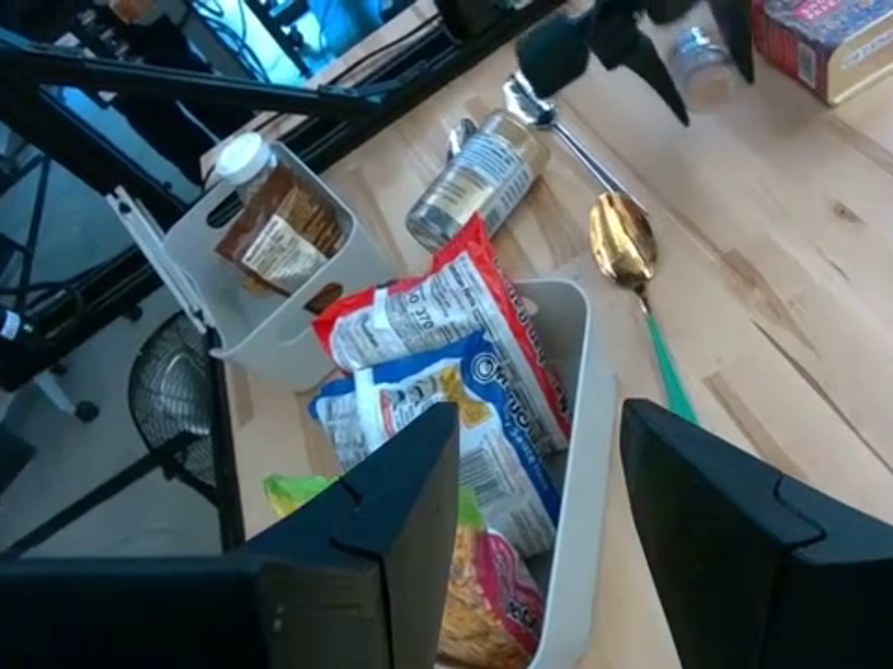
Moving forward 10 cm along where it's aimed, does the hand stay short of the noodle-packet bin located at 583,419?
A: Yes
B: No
A: Yes

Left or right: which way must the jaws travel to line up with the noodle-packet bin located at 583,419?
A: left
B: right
B: right

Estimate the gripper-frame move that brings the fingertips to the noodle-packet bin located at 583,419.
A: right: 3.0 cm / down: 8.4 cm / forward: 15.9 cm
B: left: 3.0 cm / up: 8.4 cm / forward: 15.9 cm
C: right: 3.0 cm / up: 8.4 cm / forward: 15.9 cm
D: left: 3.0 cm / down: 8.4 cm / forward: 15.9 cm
A: right: 3.0 cm / down: 8.4 cm / forward: 15.9 cm

